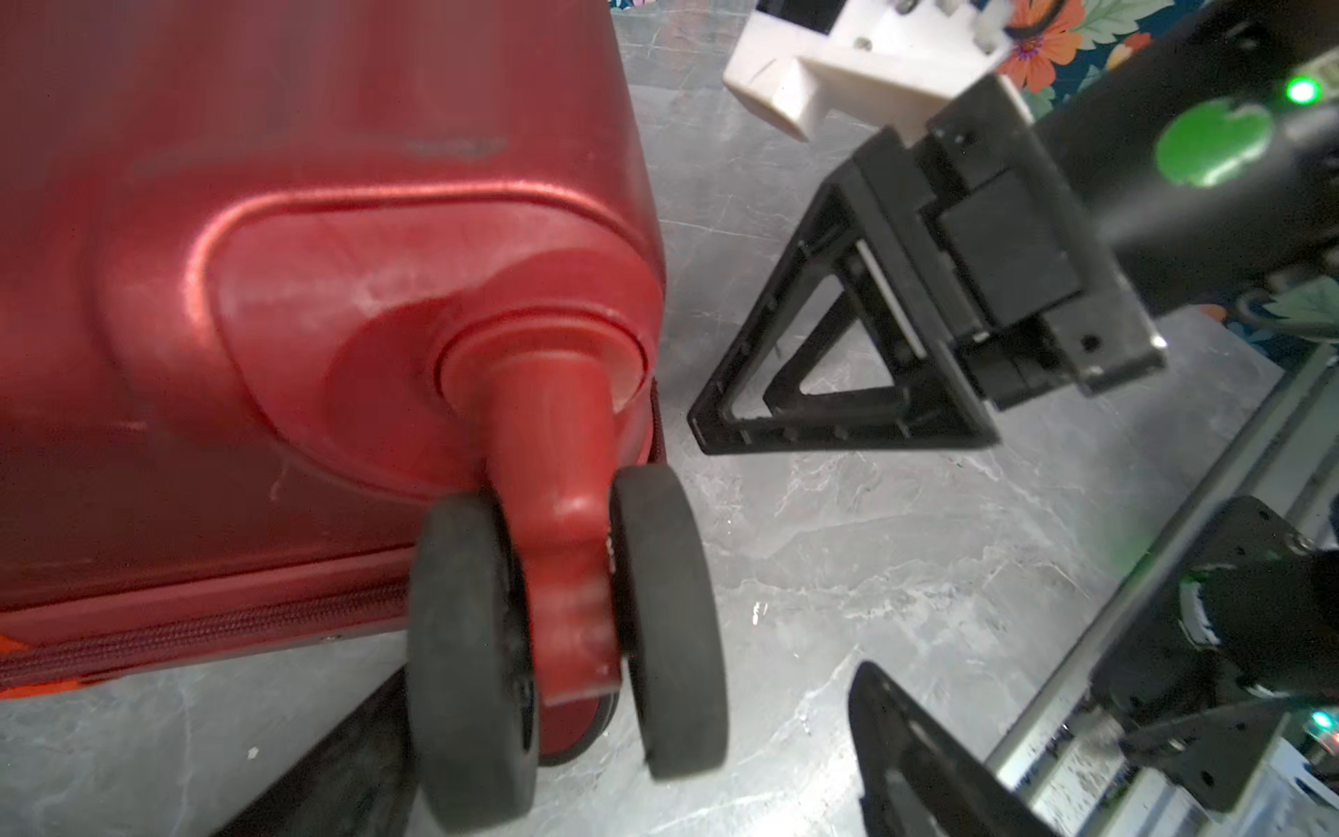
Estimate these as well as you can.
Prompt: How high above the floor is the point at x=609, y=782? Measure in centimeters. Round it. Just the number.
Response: 0

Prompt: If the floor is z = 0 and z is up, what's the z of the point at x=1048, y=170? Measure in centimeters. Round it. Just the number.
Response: 23

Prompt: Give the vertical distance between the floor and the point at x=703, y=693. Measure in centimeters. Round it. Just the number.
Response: 21

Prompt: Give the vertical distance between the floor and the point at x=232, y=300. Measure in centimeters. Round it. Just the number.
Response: 23

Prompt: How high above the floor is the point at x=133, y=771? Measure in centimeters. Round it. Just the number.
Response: 0

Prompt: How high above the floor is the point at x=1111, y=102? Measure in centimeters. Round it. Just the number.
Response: 23

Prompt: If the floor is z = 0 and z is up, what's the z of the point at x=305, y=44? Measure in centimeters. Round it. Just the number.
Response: 24

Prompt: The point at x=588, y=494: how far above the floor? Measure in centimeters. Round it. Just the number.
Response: 21

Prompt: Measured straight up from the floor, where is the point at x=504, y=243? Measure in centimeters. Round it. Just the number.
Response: 23

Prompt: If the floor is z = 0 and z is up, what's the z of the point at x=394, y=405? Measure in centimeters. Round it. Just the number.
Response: 21

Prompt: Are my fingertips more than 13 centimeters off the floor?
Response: Yes

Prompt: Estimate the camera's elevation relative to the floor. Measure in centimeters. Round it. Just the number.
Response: 29

